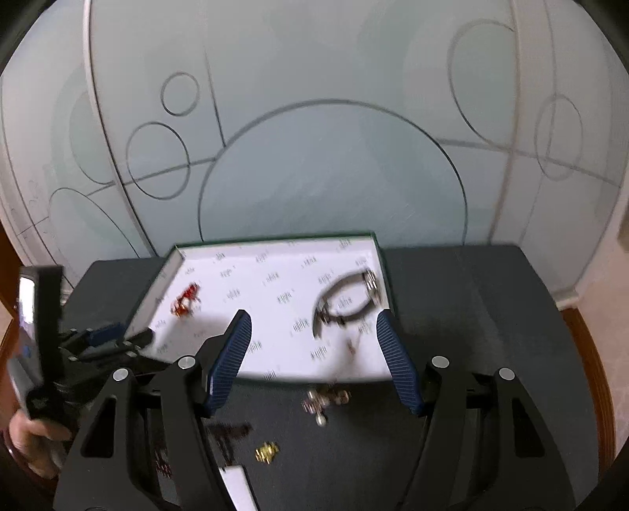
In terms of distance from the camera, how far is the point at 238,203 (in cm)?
38.5

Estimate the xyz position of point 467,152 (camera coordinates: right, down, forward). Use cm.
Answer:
(23.5, -15.8, 29.8)

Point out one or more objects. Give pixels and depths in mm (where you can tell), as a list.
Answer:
- dark strap (346, 303): 287 mm
- gold charm (266, 453): 158 mm
- white card (238, 488)

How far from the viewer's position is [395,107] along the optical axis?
0.273 m

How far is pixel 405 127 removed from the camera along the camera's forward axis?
0.950 ft

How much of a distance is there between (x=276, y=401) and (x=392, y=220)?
31.9cm

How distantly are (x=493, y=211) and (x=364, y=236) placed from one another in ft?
0.874

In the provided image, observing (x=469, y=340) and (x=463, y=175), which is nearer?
(x=469, y=340)

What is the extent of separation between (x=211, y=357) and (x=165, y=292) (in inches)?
12.67

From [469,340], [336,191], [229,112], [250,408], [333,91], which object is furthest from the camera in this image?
[336,191]

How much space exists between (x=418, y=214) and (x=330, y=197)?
15.0 cm

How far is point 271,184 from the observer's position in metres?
0.361

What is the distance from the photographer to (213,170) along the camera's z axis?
34.6cm

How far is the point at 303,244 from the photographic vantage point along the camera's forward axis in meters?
0.353

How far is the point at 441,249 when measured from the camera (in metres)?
0.346

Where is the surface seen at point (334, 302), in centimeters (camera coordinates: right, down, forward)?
(2.3, 5.8, 29.2)

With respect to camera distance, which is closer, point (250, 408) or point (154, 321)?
point (250, 408)

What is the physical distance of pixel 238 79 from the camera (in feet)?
0.838
